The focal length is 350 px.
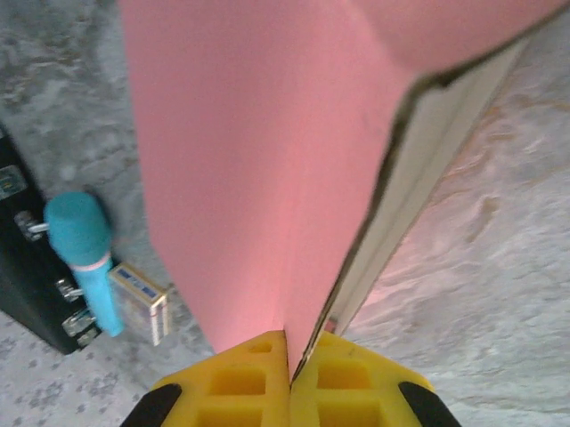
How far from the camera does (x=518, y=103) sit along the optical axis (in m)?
0.11

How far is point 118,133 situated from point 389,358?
233mm

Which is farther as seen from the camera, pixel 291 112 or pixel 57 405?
pixel 57 405

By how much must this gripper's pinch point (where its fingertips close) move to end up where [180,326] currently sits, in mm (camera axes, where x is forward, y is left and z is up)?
(277, 114, -85)

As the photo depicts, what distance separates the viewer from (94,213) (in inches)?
11.36

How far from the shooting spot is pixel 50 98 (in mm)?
257

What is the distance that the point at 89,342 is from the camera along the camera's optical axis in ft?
1.49

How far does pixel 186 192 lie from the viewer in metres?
0.21

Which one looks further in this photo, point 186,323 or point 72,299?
point 72,299

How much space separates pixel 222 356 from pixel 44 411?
697mm

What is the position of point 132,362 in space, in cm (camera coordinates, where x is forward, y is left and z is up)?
(55.7, 24.8, -24.0)

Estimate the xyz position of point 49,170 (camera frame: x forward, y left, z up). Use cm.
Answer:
(32.5, 22.3, 4.1)

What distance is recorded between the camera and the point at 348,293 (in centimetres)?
20.1

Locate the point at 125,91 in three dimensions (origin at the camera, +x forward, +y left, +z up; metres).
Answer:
(0.211, 0.098, 0.075)

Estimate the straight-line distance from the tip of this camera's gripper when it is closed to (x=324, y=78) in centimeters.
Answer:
8.3

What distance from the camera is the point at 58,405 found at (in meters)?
0.58

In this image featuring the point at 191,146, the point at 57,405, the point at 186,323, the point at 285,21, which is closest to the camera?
the point at 285,21

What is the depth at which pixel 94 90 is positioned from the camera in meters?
0.23

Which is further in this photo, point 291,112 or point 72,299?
point 72,299

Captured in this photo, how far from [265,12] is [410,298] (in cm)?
15.0

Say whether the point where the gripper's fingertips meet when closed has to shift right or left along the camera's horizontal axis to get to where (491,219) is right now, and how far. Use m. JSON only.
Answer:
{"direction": "right", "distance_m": 0.082}

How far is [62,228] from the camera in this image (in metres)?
0.28

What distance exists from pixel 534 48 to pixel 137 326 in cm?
40.4

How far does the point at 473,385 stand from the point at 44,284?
0.42 m

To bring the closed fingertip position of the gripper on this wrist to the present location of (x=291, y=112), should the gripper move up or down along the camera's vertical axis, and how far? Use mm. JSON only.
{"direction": "up", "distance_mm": 73}

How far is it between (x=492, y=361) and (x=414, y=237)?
0.271 ft

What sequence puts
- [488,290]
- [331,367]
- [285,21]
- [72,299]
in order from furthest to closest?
[72,299] → [488,290] → [285,21] → [331,367]
